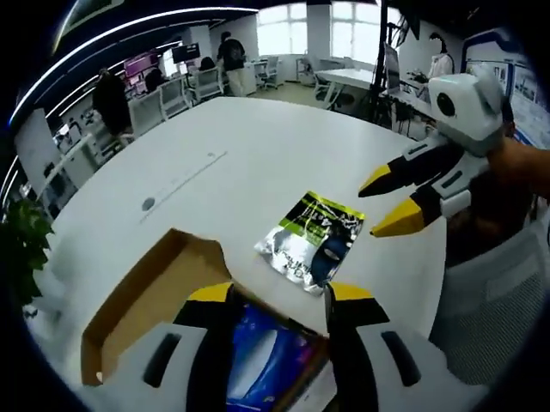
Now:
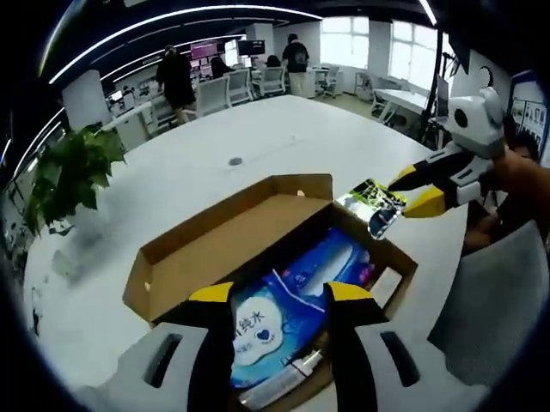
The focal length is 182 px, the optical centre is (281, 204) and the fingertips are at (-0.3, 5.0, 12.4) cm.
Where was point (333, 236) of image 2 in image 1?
[250, 318]
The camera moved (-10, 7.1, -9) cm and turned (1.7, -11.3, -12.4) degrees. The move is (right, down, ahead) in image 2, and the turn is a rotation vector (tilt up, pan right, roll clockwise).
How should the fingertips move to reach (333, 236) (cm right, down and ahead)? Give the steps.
In image 1: (250, 318)
Lens distortion: too large to triangulate
Estimated depth ≈ 25.4 cm
Right of the camera ≈ 7.5 cm
Down from the camera ≈ 4.7 cm
Offset = (right, down, depth) - fingertips = (7.5, 4.7, 25.4) - (-0.3, 5.0, 12.4) = (7.8, -0.3, 13.0) cm
If I closed now, would that point be between the fingertips? no
